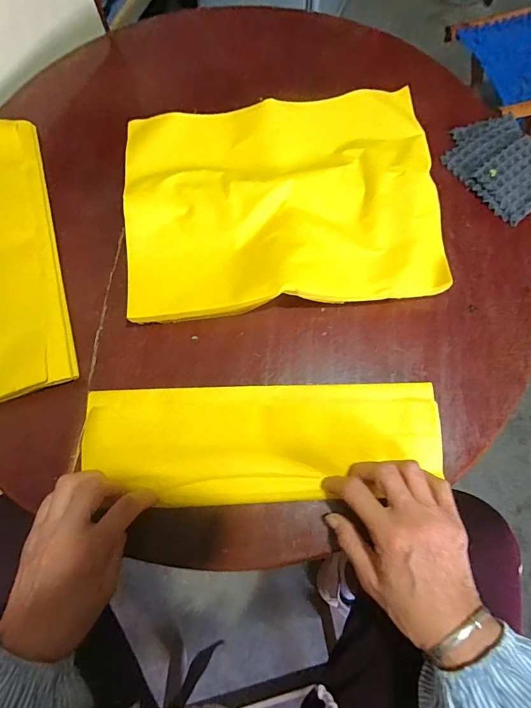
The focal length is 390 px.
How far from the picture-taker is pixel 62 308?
0.434 m

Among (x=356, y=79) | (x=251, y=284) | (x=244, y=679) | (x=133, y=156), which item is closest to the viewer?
(x=251, y=284)

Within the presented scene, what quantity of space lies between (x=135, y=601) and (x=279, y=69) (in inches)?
38.84

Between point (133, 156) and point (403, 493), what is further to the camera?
point (133, 156)

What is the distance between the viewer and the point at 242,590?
2.635 ft

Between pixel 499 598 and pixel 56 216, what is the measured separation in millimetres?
629

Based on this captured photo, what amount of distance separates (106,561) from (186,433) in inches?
4.97

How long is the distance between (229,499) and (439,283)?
0.313 metres

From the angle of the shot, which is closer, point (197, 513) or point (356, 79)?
point (197, 513)

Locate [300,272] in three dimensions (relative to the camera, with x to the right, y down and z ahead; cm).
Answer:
(3.7, -8.8, 42.2)

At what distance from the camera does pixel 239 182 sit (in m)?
0.453

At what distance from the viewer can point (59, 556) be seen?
308 mm

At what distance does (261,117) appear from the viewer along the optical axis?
0.479m

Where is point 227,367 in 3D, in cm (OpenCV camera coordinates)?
(-4.2, 1.5, 42.9)

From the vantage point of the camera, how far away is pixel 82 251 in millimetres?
468

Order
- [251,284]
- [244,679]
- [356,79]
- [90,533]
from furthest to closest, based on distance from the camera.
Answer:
1. [244,679]
2. [356,79]
3. [251,284]
4. [90,533]

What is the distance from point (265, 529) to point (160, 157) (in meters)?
0.426

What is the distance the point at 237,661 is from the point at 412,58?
3.404 ft

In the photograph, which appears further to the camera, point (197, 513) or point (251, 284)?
point (251, 284)

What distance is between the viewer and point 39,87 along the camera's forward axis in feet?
1.810

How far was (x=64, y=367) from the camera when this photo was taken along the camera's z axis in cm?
40.8

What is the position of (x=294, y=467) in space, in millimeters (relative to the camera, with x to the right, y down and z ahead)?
(29, 112, 385)

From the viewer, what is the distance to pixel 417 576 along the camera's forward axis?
296 millimetres
